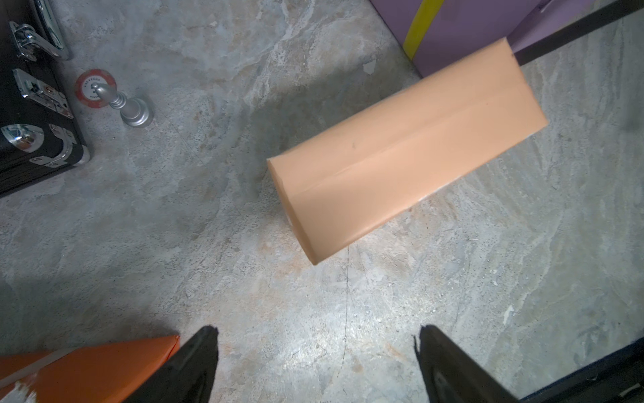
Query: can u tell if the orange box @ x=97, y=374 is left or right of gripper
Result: left
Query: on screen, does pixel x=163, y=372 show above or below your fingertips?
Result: below
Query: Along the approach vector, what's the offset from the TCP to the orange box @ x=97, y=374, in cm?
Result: roughly 3.5 cm
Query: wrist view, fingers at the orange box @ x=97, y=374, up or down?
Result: down
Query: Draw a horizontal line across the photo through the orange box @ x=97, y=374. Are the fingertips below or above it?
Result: above
